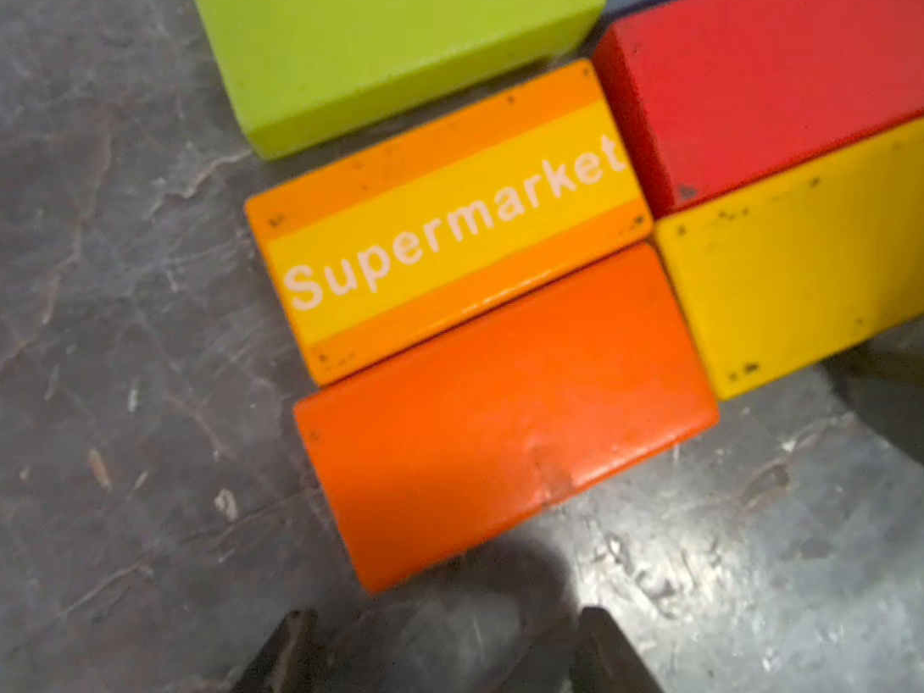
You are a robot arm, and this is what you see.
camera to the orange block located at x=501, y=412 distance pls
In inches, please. It's 3.4 inches away.
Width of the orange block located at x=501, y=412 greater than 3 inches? no
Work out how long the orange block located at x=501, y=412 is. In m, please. My estimate is 0.060 metres.
